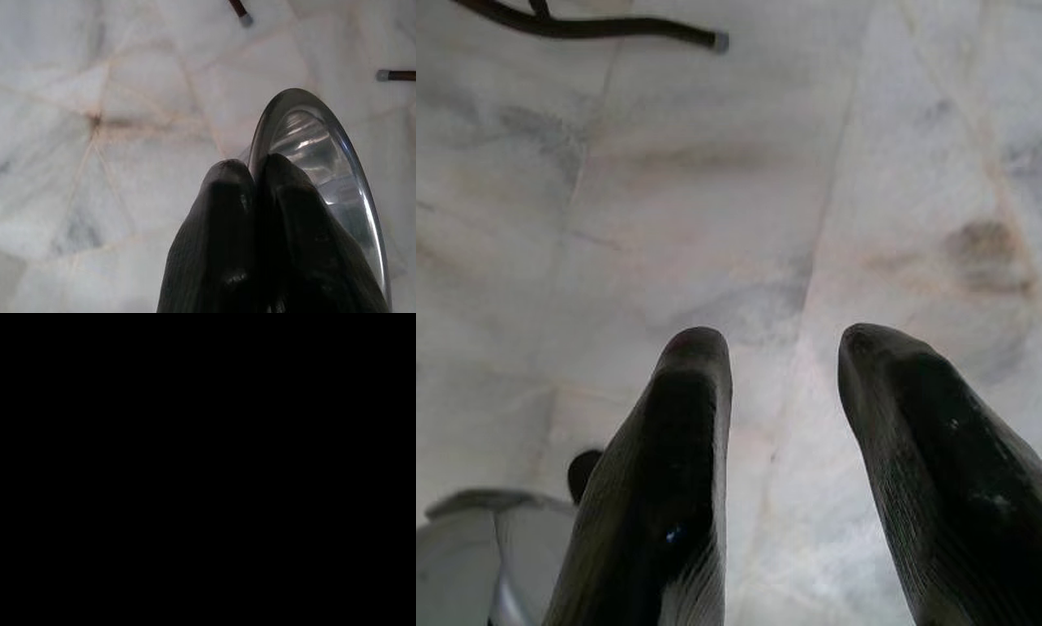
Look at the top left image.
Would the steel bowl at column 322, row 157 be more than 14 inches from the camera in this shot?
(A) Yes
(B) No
(B)
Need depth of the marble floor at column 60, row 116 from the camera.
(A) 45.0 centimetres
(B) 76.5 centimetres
(B)
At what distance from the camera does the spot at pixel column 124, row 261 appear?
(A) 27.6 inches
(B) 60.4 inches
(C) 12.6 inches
(A)
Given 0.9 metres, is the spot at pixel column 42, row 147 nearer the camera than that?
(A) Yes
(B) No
(A)
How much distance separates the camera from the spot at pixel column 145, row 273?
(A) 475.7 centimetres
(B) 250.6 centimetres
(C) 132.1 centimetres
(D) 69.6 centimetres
(D)
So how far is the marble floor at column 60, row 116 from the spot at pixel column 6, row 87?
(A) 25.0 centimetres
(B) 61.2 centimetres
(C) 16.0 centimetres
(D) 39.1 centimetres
(C)
